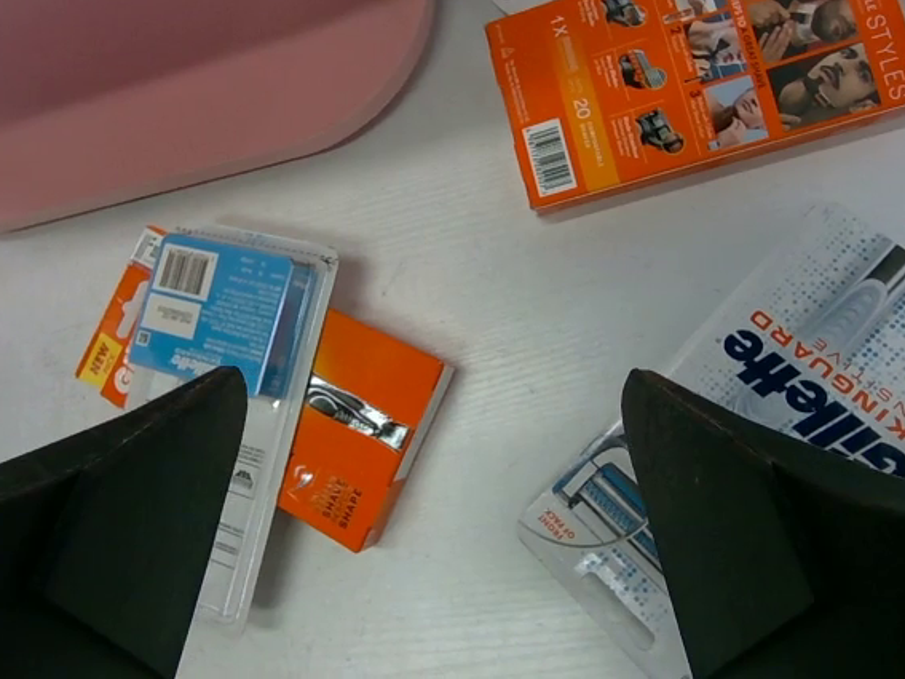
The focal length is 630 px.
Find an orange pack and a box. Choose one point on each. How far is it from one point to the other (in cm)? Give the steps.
Orange pack: pixel (782, 35), depth: about 27.5 cm
Box: pixel (375, 392), depth: about 30.3 cm
Gap in the image plane: about 24.4 cm
Depth gap = 30.3 - 27.5 = 2.8 cm
Total distance = sqrt(gap in the image plane^2 + depth gap^2) = sqrt(24.4^2 + 2.8^2) = 24.6 cm
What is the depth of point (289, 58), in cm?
35.3
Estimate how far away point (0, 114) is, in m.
0.407
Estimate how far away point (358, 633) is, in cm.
30.7
